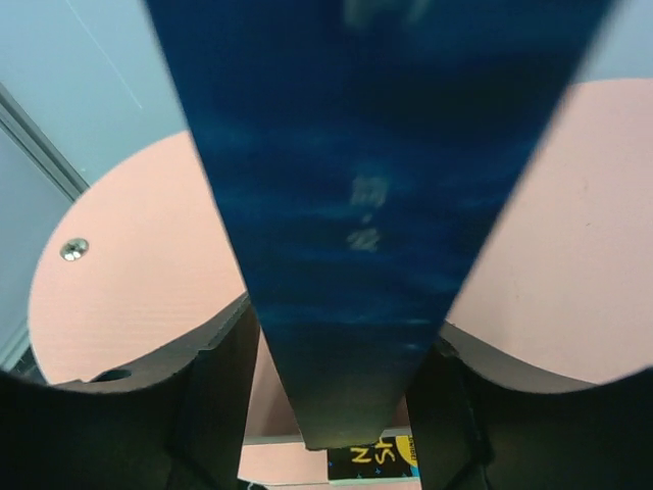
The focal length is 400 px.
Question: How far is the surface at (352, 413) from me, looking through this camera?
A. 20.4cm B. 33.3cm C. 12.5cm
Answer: C. 12.5cm

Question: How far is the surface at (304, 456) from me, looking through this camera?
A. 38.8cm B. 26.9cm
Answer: B. 26.9cm

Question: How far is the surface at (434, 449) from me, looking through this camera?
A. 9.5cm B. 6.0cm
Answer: A. 9.5cm

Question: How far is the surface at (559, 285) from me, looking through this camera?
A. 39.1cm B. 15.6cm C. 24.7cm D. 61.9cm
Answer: B. 15.6cm

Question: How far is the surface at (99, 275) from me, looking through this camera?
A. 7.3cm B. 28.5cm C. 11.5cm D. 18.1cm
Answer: D. 18.1cm

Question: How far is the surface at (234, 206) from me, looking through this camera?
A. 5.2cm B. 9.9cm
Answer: A. 5.2cm

